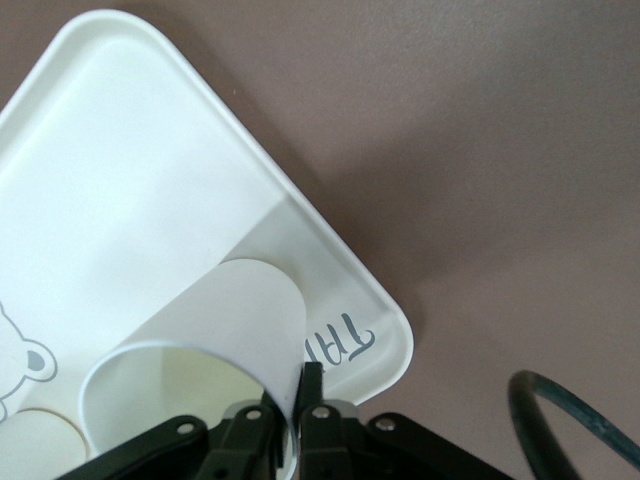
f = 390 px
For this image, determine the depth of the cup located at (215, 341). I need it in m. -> 0.117
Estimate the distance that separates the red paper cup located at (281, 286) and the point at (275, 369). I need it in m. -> Can't see any red paper cup.
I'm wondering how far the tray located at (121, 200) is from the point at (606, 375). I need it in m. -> 0.263
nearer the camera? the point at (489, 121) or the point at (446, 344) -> point at (489, 121)
